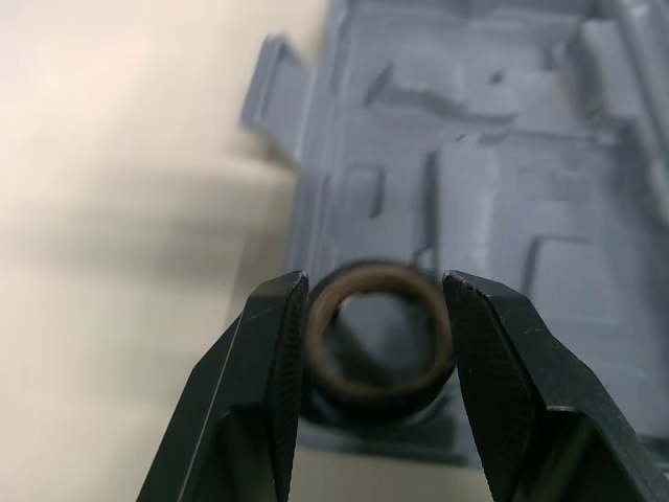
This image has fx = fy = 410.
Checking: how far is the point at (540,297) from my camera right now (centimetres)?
It's about 11.9 centimetres away.
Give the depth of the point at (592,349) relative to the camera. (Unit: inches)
About 4.4 inches.
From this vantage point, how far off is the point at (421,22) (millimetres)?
The depth is 178 millimetres.
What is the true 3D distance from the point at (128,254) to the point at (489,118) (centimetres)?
approx 13.4 centimetres
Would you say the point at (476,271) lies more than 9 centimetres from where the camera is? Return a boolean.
true
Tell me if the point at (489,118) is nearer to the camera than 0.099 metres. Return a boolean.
false
